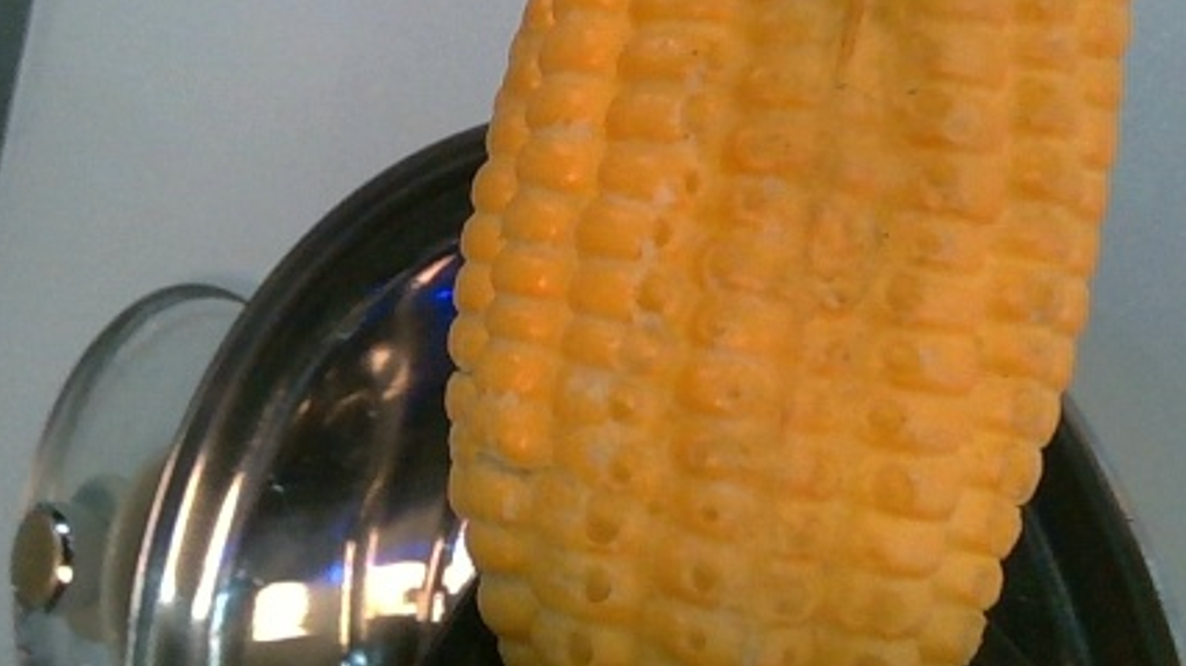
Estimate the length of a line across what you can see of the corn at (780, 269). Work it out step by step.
True span ~ 4.2 cm
Endpoints: (465, 233), (1086, 304)
Span in pixels = sqrt((1086 - 465)**2 + (304 - 233)**2) = 625 px
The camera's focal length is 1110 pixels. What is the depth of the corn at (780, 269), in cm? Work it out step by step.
Distance = focal length * true span / span in pixels = 1110 * 4.2 / 625 = 7.5 cm
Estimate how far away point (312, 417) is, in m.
0.272
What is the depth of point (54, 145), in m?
0.611
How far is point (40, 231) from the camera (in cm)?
60.2
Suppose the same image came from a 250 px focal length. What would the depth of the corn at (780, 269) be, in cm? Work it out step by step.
Distance = focal length * true span / span in pixels = 250 * 4.2 / 625 = 1.7 cm
